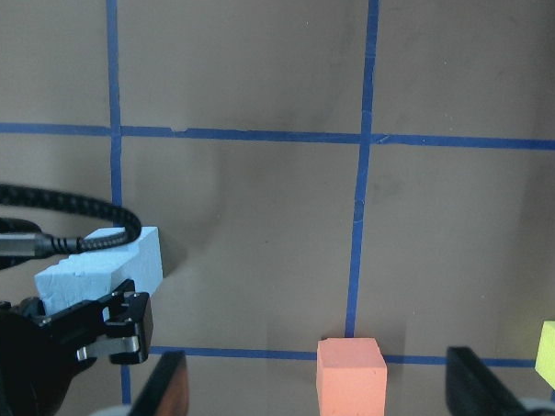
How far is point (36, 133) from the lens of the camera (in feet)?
1.387

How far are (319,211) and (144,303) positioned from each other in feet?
0.672

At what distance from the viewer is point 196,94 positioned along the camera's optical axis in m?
0.411

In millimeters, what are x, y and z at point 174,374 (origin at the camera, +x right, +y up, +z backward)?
(-32, -51, -131)

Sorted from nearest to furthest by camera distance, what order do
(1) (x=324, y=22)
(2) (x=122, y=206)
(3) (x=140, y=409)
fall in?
(3) (x=140, y=409), (1) (x=324, y=22), (2) (x=122, y=206)

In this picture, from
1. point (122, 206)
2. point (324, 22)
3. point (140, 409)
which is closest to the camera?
point (140, 409)

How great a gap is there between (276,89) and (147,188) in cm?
16.2

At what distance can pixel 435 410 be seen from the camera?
0.481 meters

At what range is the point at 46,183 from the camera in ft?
1.417

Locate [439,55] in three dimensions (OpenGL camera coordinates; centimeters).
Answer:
(15.2, 14.3, -39.8)

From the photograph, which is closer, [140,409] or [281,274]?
[140,409]

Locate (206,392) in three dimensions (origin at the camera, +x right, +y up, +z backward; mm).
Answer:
(-80, -207, -482)

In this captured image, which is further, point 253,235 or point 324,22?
point 253,235

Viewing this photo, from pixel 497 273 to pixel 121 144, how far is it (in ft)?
1.330

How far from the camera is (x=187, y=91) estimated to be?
1.347ft

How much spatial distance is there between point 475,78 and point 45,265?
0.472 m

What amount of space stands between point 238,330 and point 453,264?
0.780ft

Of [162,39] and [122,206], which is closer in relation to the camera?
[162,39]

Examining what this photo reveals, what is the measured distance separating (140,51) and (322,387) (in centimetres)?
36.5

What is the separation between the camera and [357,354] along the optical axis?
0.430m

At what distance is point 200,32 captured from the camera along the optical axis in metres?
0.399

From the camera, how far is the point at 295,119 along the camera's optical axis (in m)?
0.414

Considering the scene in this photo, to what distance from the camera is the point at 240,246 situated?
1.456 ft
